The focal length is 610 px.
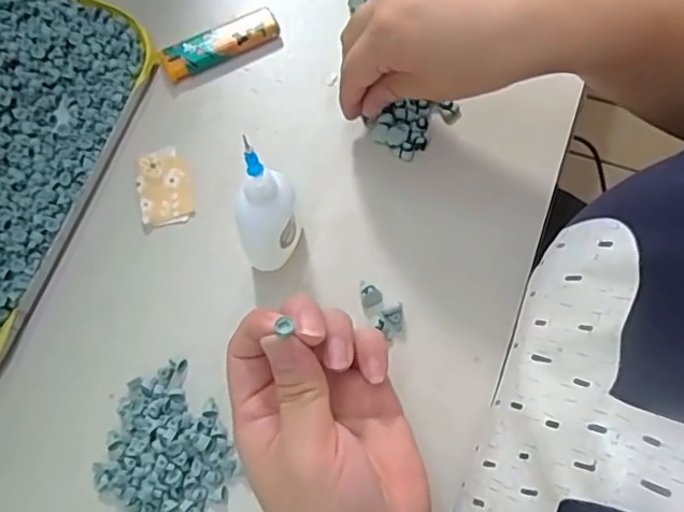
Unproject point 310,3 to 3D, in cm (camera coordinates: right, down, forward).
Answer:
(-2.2, -17.3, 41.7)

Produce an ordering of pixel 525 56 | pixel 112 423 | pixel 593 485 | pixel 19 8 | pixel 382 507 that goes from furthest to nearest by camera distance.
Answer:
pixel 19 8 → pixel 112 423 → pixel 525 56 → pixel 382 507 → pixel 593 485

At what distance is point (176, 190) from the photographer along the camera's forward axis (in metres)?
0.37

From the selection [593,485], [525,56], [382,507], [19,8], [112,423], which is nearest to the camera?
[593,485]

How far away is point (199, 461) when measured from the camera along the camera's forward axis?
0.31 metres

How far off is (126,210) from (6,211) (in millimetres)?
66

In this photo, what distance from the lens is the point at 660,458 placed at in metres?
0.20

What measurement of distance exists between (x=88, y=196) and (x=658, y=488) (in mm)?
321

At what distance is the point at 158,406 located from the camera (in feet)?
1.04

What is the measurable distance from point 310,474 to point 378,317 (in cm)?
12.0

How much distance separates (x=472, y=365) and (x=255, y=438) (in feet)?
0.44

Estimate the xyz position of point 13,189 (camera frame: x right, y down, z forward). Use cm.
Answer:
(-19.3, -3.9, 35.6)

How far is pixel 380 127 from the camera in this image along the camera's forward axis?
1.235 feet

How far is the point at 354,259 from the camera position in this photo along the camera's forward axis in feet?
1.15

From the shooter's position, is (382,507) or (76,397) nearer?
(382,507)

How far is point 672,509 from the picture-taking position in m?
0.18

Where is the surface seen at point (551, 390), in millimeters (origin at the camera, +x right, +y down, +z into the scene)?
(81, 53, 236)

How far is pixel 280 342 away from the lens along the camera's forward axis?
0.24 m

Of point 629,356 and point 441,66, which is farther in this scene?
point 441,66

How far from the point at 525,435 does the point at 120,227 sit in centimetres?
25.3

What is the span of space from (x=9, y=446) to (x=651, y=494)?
321mm

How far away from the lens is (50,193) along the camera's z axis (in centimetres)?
35.8

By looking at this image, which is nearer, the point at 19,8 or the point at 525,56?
the point at 525,56
